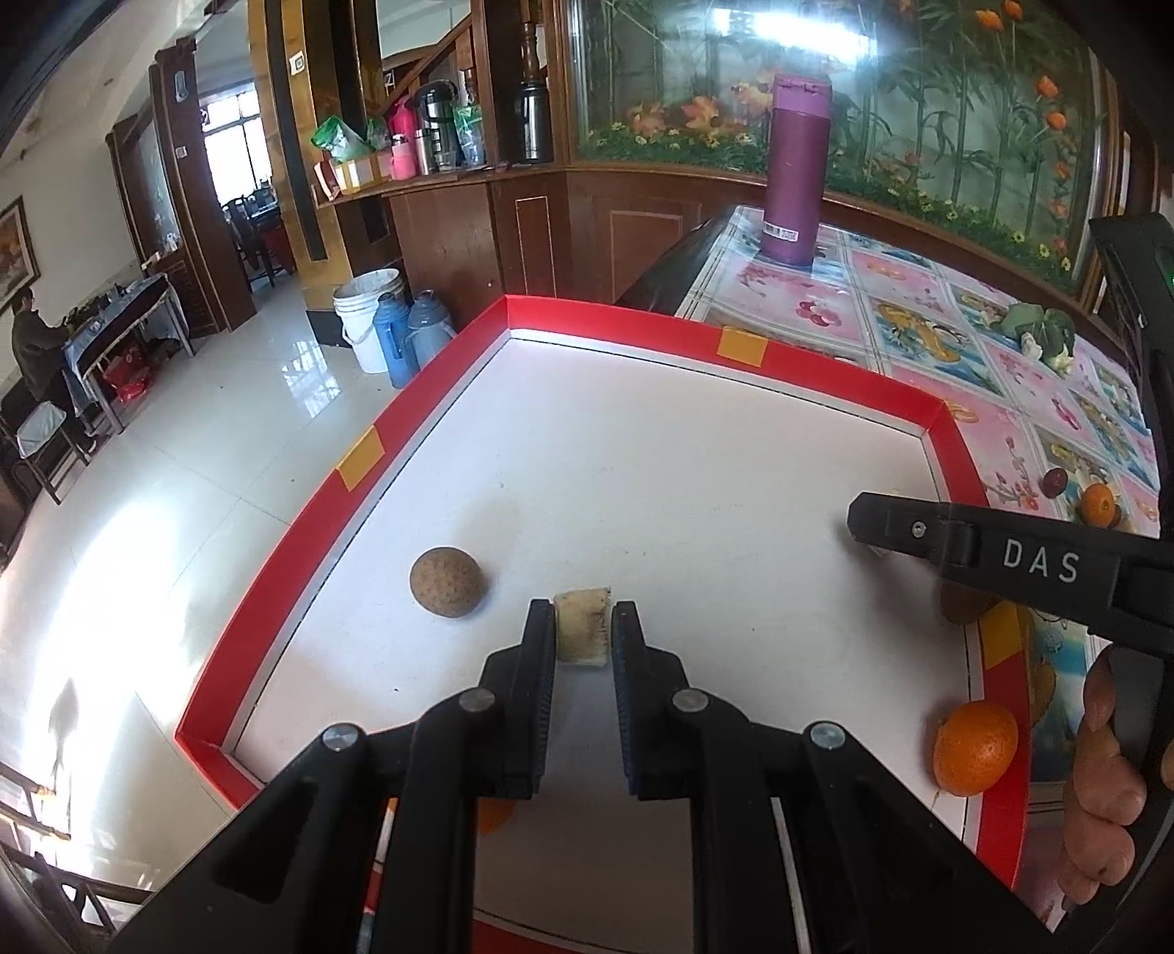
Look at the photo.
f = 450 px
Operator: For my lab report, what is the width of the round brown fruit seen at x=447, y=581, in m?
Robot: about 0.024 meters
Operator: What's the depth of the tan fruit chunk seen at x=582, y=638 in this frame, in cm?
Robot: about 12.2 centimeters
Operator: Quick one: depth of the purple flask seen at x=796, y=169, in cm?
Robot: about 32.6 centimeters
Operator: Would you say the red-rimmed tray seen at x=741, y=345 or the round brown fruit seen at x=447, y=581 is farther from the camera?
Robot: the red-rimmed tray
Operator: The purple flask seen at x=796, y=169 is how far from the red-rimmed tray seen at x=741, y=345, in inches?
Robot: about 11.9 inches
